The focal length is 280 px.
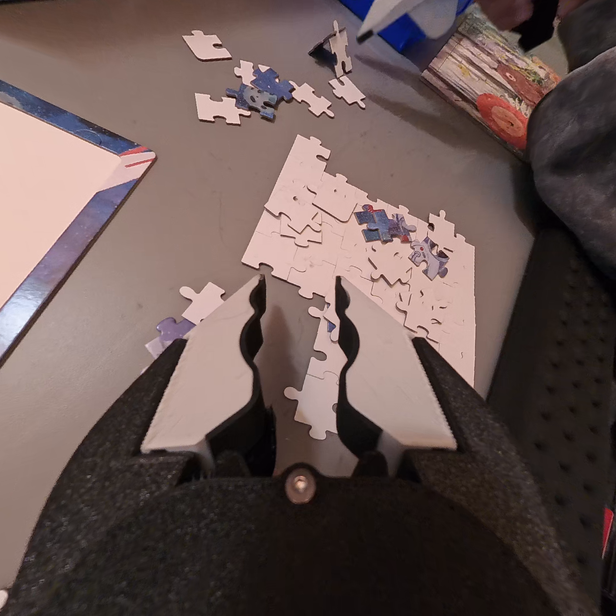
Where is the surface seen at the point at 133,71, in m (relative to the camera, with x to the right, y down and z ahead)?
(-0.131, -0.176, 0.204)

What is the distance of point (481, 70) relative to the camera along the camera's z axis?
15.31 inches

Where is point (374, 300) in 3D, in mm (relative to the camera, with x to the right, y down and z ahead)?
(49, -6, 207)

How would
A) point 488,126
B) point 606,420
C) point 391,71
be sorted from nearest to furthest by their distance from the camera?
point 606,420 < point 391,71 < point 488,126

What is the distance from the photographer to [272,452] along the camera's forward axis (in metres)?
0.151

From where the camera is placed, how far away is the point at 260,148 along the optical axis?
219mm

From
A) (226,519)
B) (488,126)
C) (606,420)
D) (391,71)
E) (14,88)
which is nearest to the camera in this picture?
(226,519)

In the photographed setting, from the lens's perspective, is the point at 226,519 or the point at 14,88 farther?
the point at 14,88

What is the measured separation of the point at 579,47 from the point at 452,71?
16.9cm

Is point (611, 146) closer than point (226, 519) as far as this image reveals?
No

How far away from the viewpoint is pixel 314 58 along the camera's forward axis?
0.280 m

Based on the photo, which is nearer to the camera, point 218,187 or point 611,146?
point 218,187

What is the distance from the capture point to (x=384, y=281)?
0.706ft

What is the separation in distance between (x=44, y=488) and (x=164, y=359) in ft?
0.325

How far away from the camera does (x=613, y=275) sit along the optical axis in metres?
0.271

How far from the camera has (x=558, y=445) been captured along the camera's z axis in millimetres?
189

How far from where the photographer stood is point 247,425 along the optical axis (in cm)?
7.0

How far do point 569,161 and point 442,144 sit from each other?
0.365ft

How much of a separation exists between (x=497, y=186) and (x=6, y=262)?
0.413 meters

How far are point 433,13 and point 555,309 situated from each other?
266 millimetres

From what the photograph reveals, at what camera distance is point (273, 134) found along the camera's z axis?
22.9 cm

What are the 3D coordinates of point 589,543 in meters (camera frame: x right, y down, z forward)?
(0.171, 0.143, 0.173)

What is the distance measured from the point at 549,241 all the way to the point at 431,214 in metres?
0.127
